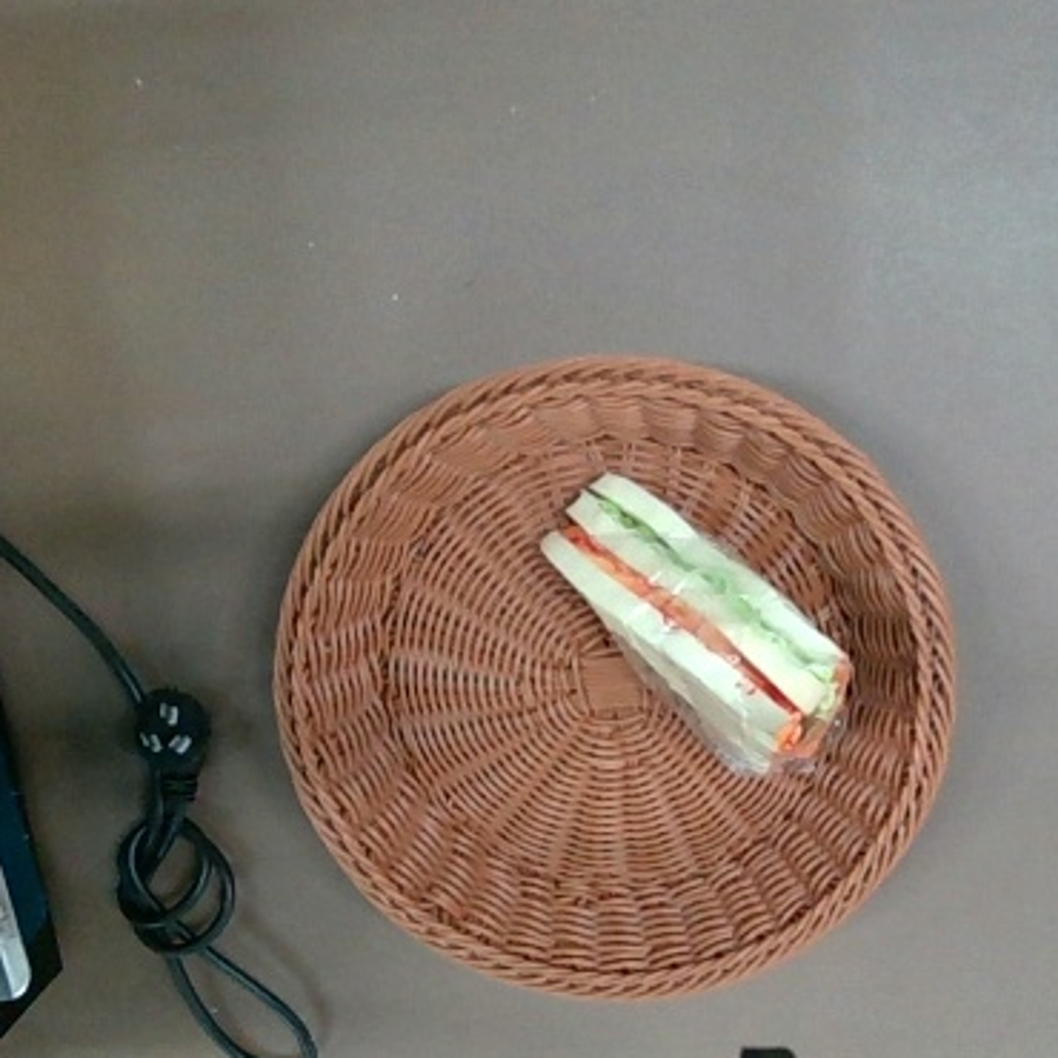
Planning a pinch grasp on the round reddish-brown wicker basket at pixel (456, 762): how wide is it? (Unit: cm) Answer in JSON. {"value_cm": 29.1}
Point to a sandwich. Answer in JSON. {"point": [696, 624]}
